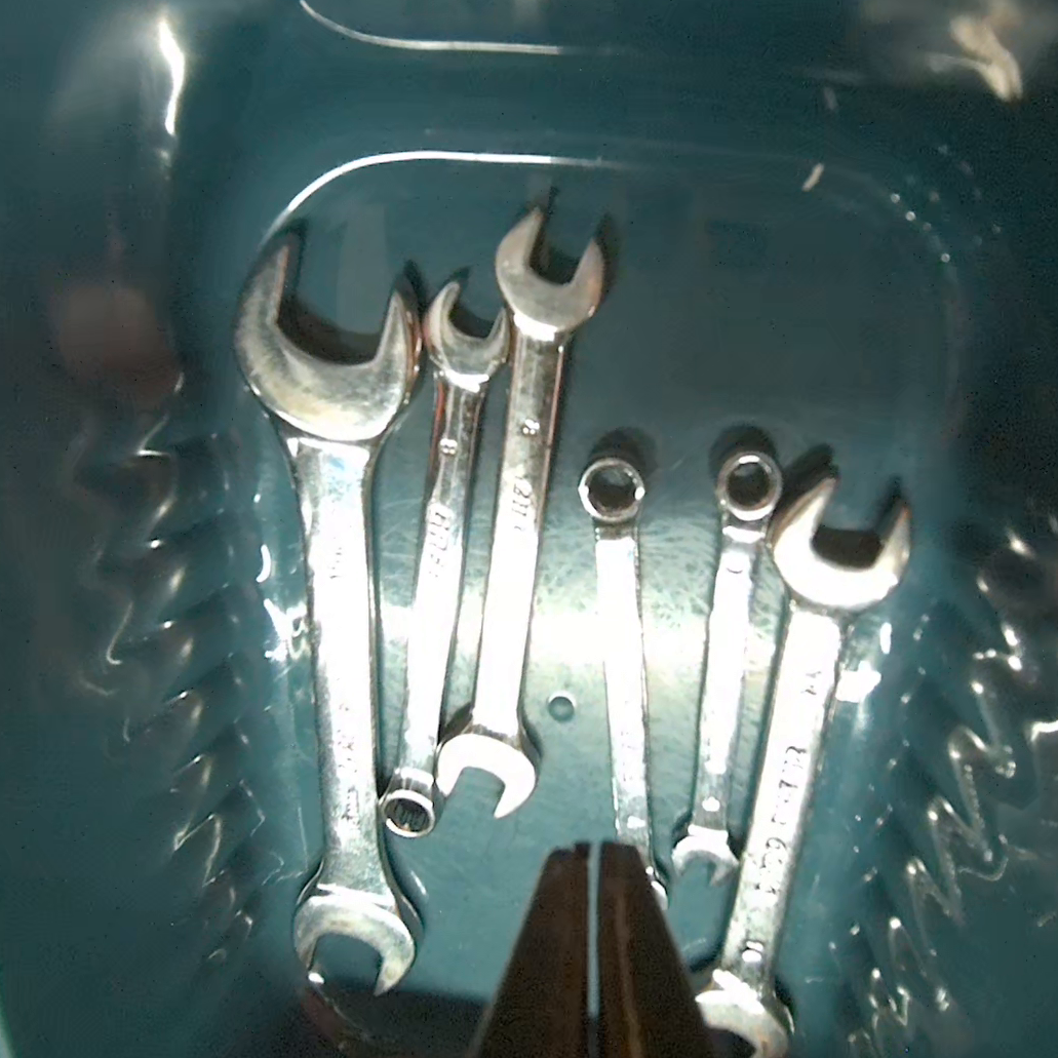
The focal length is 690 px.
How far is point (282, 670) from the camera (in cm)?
16.0
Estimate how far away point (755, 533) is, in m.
0.137
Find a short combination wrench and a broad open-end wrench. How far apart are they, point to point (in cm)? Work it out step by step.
Short combination wrench: pixel (750, 475), depth ≈ 13.5 cm
Broad open-end wrench: pixel (832, 591), depth ≈ 13.7 cm
Gap across the image ≈ 2.7 cm
Depth gap = 13.7 − 13.5 = 0.2 cm
Straight-line distance = √(gap across the image² + depth gap²) = √(2.7² + 0.2²) = 2.7 cm
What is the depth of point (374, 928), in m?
0.178
